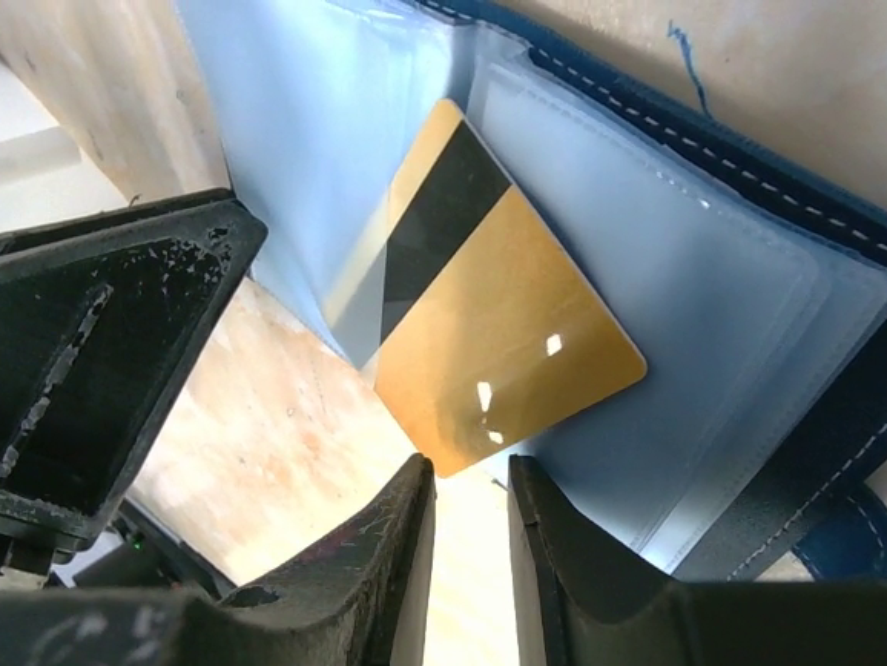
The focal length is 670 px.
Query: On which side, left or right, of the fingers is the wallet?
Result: Right.
